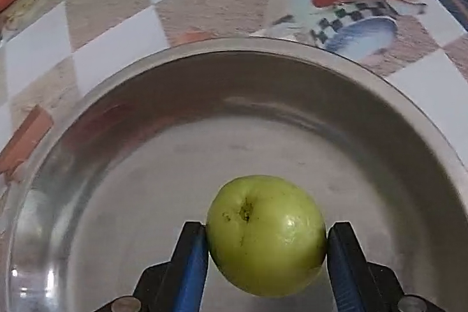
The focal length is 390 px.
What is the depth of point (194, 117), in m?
0.20
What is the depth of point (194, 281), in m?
0.10
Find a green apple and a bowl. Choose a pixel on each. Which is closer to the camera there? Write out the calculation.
Green apple: at (267, 235), depth ~ 10.6 cm
Bowl: at (382, 194), depth ~ 16.8 cm
Depths: 10.6 < 16.8
Closer to the camera: green apple
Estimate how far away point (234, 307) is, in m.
0.17
